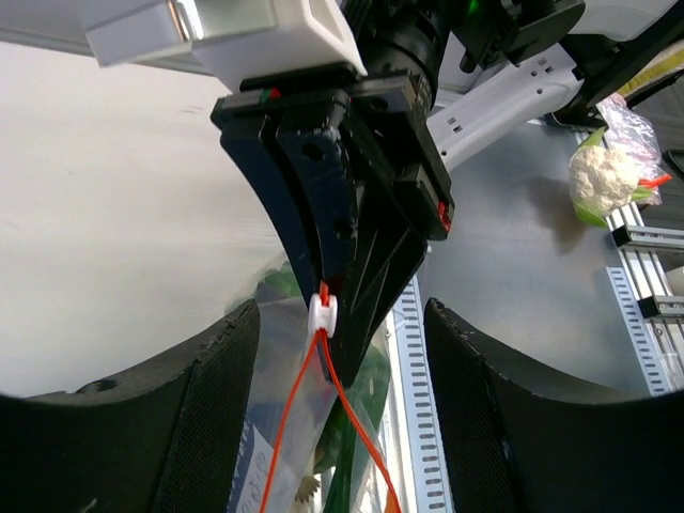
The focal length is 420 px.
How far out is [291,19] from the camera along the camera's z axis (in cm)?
12.6

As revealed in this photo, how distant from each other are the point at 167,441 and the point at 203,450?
2.1 cm

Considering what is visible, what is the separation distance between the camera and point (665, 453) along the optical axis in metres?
0.04

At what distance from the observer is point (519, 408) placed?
2.68 inches

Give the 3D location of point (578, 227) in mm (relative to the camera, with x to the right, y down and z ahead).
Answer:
(378, -53, 674)

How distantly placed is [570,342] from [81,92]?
0.71 meters

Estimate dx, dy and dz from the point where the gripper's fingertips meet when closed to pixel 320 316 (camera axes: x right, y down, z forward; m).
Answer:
(-0.009, 0.005, 0.020)

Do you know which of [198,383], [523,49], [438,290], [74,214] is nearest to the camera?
[198,383]

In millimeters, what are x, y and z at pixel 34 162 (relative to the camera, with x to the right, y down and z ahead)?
(-342, -106, 454)

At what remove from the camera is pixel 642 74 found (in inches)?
51.94

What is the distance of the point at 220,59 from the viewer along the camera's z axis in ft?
0.47

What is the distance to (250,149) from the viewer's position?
0.15 m

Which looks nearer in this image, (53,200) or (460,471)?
(460,471)

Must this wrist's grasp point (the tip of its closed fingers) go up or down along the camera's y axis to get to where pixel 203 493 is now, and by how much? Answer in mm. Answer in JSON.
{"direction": "down", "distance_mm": 34}

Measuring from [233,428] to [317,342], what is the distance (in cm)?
6.6

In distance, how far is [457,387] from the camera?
4.12 inches

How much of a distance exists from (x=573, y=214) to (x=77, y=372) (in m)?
0.71

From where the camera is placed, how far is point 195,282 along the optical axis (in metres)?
0.45

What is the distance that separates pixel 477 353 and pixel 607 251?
0.70 metres

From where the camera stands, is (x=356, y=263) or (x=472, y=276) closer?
(x=356, y=263)

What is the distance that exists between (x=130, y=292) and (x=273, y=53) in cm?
36.5

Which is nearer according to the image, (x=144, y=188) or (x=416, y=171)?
(x=416, y=171)

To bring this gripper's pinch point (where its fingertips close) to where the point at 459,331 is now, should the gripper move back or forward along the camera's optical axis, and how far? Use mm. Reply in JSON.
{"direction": "back", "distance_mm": 37}

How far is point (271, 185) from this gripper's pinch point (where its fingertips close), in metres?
0.06

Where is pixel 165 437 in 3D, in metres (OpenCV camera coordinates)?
(-0.031, 0.031, 0.072)

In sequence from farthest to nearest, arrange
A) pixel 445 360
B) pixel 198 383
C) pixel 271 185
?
pixel 271 185
pixel 445 360
pixel 198 383

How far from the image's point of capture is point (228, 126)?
0.15 meters
